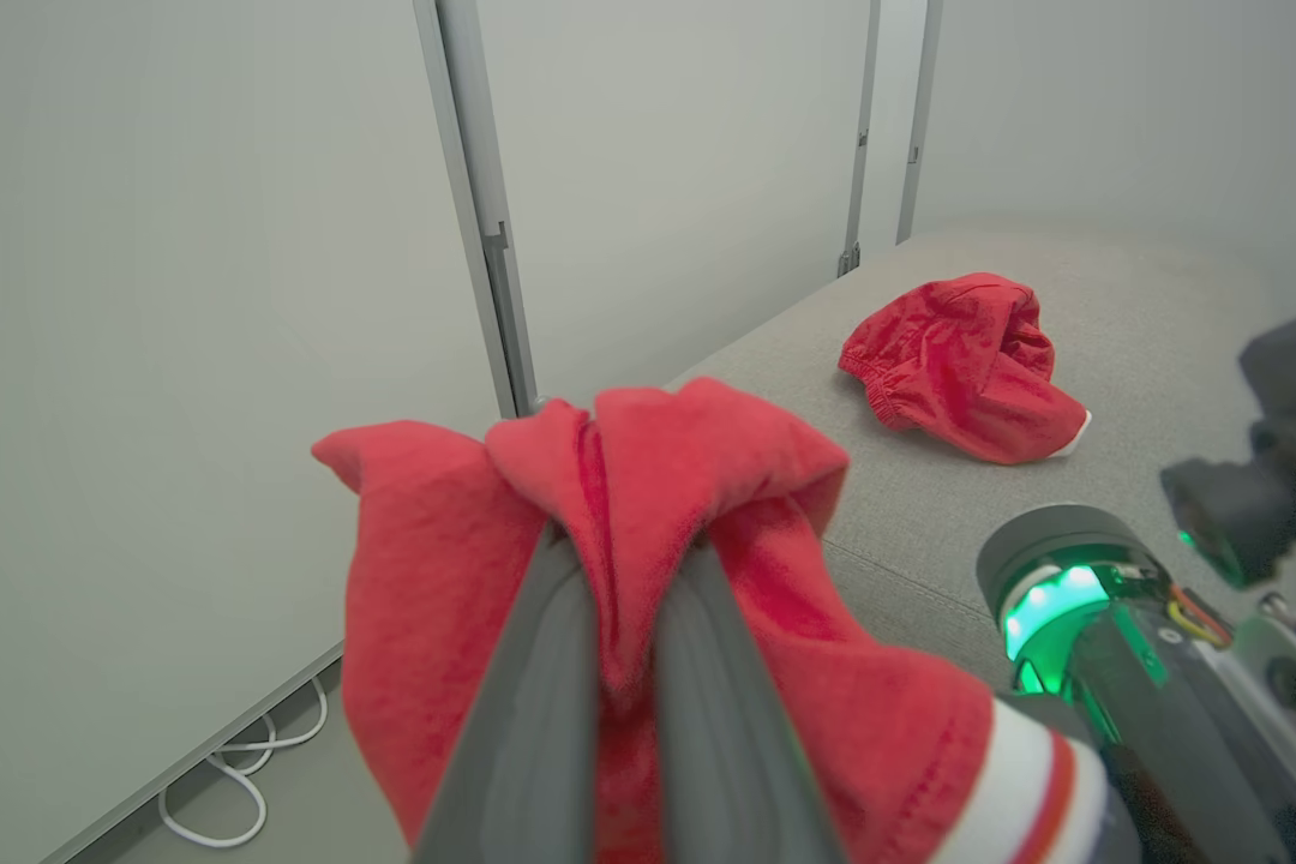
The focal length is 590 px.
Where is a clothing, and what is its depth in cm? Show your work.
Pixel: (951, 352)
Edge pixels: (918, 288), (995, 461)
Apparent span = √((995 - 918)² + (461 - 288)²) = 189 px
Real span ≈ 15.6 cm
Distance = focal length · real span / apparent span = 590 · 15.6 / 189 = 48.7 cm
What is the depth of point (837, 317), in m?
0.73
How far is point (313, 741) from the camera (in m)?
0.68
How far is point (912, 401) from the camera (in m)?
0.47
